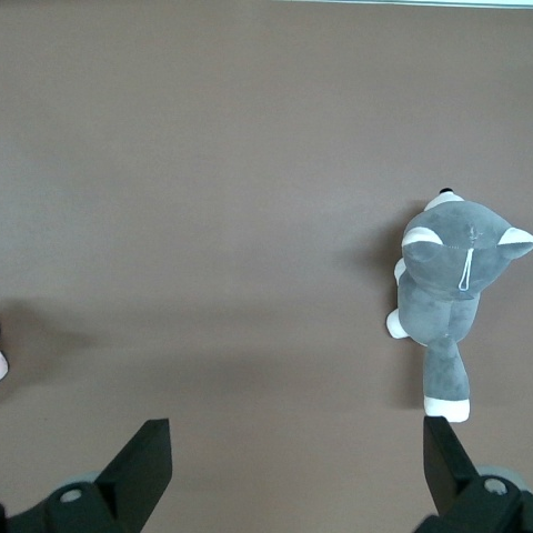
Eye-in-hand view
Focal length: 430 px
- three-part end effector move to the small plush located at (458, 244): right by 5.9 inches / up by 2.0 inches / forward by 11.2 inches
